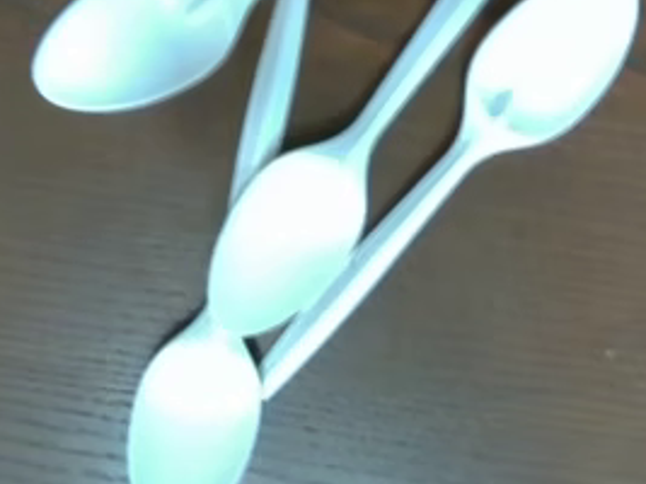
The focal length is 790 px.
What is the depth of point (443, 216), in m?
0.246
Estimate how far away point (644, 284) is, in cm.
25.4
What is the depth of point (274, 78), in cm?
23.6
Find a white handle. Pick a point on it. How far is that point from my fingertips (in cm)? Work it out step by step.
Where the fingertips would meet: at (334, 483), depth ≈ 9.5 cm
White handle: at (315, 325), depth ≈ 24.2 cm
Ahead = object depth − fingertip depth = 24.2 − 9.5 = 14.7 cm
Right of the fingertips ≈ -0.7 cm
Down from the fingertips ≈ 0.3 cm
Total distance = √(ahead² + right² + down²) = √(14.7² + (-0.7)² + 0.3²) = 14.7 cm
